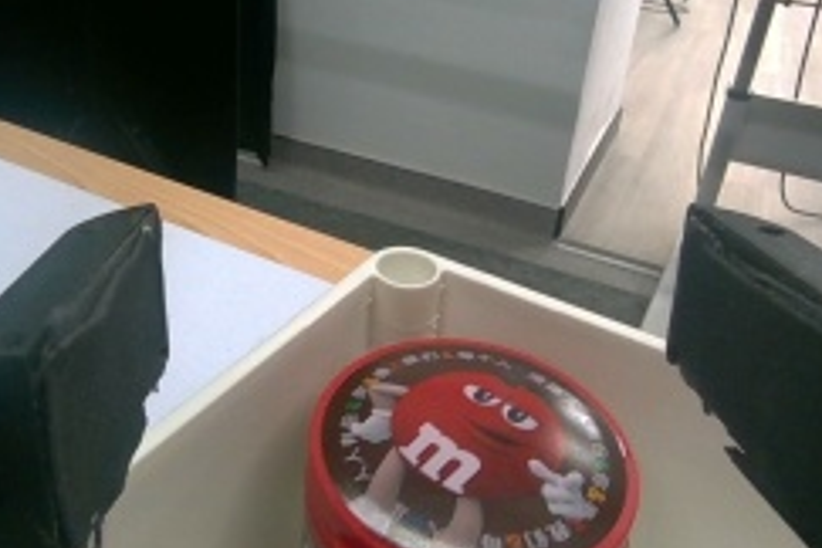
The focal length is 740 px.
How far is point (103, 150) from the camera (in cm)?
142.4
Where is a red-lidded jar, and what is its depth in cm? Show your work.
Pixel: (471, 475)
Endpoints: (306, 476), (637, 476)
Span in pixels = 637 - 306 = 331 px
True span ≈ 6.3 cm
Depth = focal length × true span / span in pixels = 740 × 6.3 / 331 = 14.1 cm
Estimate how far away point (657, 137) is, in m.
2.274
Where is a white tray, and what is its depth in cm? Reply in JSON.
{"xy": [208, 519], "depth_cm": 15.1}
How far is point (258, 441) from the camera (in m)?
0.160
